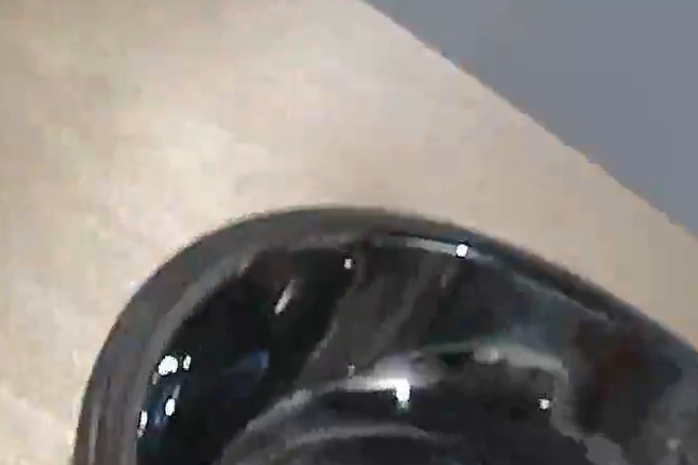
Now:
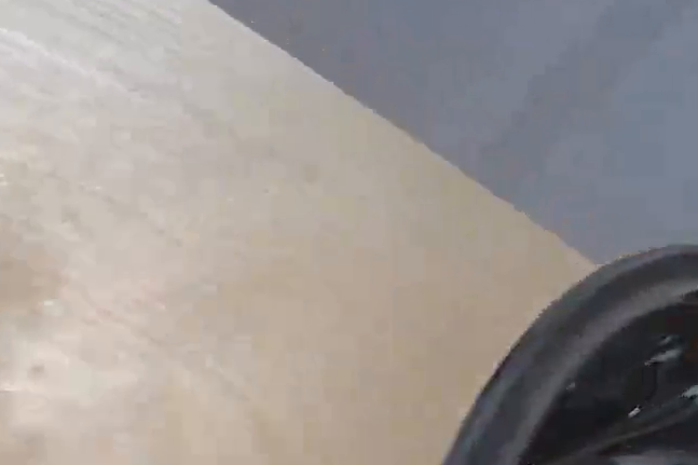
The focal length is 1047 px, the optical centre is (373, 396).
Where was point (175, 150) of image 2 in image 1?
[489, 181]
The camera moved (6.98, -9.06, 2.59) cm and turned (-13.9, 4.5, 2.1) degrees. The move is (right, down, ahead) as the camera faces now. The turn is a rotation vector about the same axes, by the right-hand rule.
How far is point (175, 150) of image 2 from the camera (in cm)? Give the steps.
Same point in image 1: (489, 181)
Lens distortion: small
With the camera's turn undone = (489, 181) rotated by (13.9, -4.5, -2.1) degrees = (399, -104)
Shift in y = -104 - 150 = -254 px
Pixels from centre = -104 - 396 = -500 px
Depth = (focal length * move down - pixels from centre * move ahead) / shift = (1047 * (-9.06) - (-500) * 2.59) / (-254) = (-9485.82 - (-1295)) / (-254) = -8190.82 / (-254) = 32.2 cm
